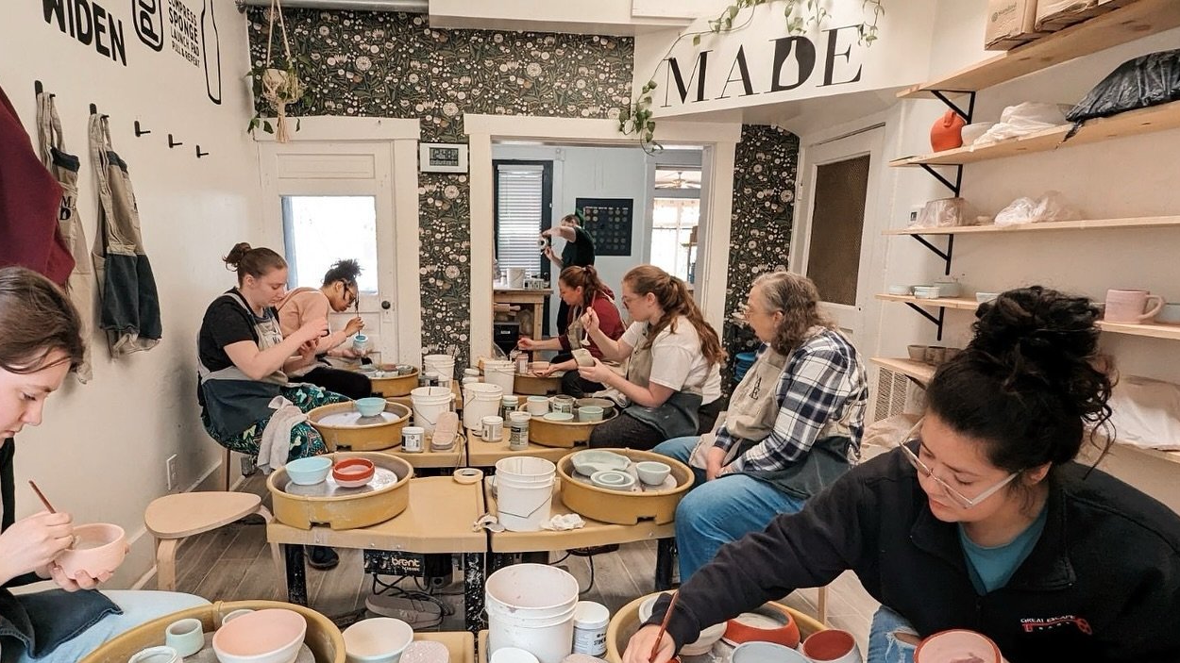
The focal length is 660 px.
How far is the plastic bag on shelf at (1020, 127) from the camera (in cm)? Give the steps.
Edges: (971, 144), (1067, 121)
Physical span: about 37.4 cm
Span in pixels = sqrt((1067 - 971)^2 + (144 - 121)^2) = 99 px
Depth = focal length * physical span / span in pixels = 660 * 37.4 / 99 = 249.3 cm
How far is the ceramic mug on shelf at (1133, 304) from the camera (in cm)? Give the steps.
Edges: (1104, 305), (1161, 308)
Physical span: about 19.2 cm
Span in pixels = sqrt((1161 - 1104)^2 + (308 - 305)^2) = 57 px
Depth = focal length * physical span / span in pixels = 660 * 19.2 / 57 = 222.3 cm
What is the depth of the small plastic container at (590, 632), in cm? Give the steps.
Edges: (593, 601), (586, 654)
Physical span: about 9.8 cm
Span in pixels = sqrt((593 - 586)^2 + (654 - 601)^2) = 53 px
Depth = focal length * physical span / span in pixels = 660 * 9.8 / 53 = 122.0 cm
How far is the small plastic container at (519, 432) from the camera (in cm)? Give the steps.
Edges: (520, 411), (517, 450)
Physical span: about 13.9 cm
Span in pixels = sqrt((520 - 517)^2 + (450 - 411)^2) = 39 px
Depth = focal length * physical span / span in pixels = 660 * 13.9 / 39 = 235.2 cm
